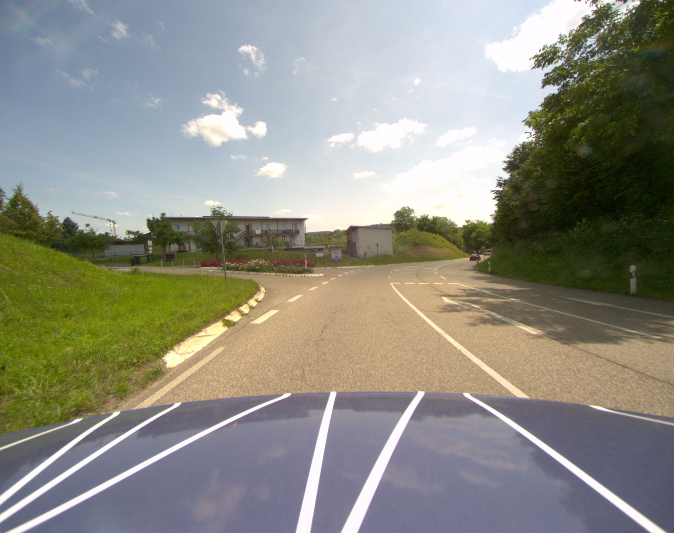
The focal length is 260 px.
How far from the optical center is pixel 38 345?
14.1 ft

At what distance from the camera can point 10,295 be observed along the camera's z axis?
5200 mm

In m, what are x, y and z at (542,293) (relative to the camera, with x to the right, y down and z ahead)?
(8.62, 1.13, 11.04)

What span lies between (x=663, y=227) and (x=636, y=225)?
7.96 ft

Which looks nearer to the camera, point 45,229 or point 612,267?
point 612,267

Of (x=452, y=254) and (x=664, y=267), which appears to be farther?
(x=452, y=254)

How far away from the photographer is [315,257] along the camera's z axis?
35.8 metres

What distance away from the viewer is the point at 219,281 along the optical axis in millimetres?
14585

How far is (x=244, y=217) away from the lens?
54658 mm

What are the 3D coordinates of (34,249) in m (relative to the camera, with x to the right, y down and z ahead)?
(-10.82, -0.60, 9.10)

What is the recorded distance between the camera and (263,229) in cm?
5864

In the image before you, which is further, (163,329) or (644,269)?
(644,269)

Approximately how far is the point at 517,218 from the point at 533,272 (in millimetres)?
8187

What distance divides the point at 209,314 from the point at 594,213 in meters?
21.2

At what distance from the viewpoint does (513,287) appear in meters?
13.1

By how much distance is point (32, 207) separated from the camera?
2378 centimetres

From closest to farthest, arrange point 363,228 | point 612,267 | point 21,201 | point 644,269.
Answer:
point 644,269
point 612,267
point 21,201
point 363,228

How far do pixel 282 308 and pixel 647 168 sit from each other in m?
16.8

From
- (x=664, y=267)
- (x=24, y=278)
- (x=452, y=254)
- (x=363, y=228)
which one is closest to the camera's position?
(x=24, y=278)

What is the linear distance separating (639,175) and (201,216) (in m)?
56.0

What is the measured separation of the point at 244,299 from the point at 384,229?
151ft

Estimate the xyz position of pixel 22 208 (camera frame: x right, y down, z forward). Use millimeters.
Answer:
(-29276, -5342, 23576)

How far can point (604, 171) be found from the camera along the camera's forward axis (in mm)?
13990
